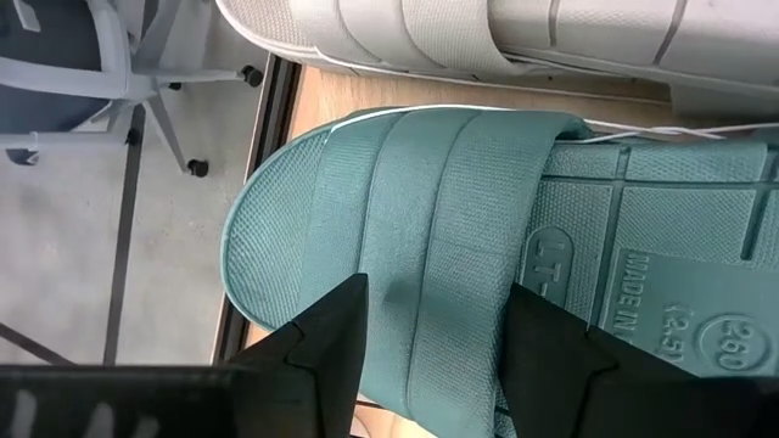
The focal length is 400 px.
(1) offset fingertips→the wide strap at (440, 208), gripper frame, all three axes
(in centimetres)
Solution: Right: 0.2 centimetres; up: 2.5 centimetres; back: 0.2 centimetres
